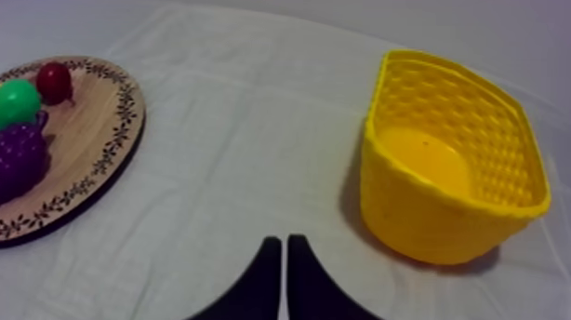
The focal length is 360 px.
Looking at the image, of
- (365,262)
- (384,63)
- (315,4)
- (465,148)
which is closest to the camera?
(365,262)

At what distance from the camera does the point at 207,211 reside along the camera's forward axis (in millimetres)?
311

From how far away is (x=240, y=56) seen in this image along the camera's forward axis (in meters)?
0.49

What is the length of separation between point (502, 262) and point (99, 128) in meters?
0.45

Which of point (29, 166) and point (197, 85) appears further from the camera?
point (197, 85)

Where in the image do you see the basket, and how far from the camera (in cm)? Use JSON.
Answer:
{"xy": [454, 165], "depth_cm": 41.0}

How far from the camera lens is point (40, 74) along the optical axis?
0.36 meters

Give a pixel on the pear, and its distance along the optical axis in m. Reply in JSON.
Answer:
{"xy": [14, 104], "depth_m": 0.304}

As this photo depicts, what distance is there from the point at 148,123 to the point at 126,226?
5.24 inches

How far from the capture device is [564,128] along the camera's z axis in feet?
1.80

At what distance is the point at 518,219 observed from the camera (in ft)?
0.75

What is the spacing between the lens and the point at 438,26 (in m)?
0.57

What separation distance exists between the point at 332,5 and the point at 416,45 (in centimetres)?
16.7

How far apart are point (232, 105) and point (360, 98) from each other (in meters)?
0.17

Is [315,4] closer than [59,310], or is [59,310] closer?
[59,310]

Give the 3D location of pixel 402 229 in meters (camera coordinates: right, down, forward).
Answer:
(0.095, 0.056, 0.280)

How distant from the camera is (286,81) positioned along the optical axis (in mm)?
469

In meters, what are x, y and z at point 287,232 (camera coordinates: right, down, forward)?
(0.002, 0.061, 0.305)

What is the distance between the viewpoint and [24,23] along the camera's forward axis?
0.51 metres
